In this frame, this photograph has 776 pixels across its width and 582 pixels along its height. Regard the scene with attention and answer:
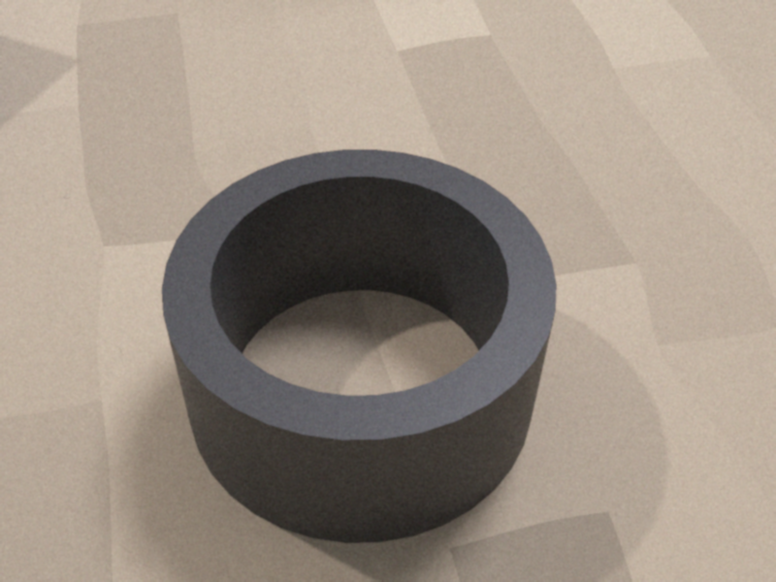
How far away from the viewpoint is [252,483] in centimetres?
23.5

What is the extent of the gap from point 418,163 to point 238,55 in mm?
150

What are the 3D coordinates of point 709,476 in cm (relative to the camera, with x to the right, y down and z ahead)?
(8.8, 5.1, 25.8)

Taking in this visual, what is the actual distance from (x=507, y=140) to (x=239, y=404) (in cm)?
18.1

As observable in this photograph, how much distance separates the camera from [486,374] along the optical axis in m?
0.220

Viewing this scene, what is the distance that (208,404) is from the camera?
0.222 m

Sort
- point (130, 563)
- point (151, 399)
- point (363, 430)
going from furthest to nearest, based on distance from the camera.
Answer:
point (151, 399) → point (130, 563) → point (363, 430)

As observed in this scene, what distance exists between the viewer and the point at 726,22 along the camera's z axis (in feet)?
1.347

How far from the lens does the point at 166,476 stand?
10.04 inches

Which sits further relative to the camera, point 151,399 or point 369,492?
point 151,399

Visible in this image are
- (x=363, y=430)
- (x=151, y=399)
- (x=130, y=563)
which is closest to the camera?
(x=363, y=430)

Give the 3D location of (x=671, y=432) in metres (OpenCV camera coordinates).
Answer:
(0.080, 0.040, 0.267)

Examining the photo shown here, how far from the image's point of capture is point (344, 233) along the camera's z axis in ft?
0.926

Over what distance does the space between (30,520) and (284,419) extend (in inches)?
3.32

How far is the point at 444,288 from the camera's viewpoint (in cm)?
28.7

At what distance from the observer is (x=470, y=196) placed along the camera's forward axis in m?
0.261

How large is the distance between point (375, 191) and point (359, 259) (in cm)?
2.9

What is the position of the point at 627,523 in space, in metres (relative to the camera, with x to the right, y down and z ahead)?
(0.063, 0.061, 0.248)

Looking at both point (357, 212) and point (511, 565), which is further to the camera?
point (357, 212)

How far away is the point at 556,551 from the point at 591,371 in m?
0.061

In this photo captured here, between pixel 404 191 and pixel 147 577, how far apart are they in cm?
12.3

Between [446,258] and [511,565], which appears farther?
[446,258]

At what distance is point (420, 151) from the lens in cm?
34.9
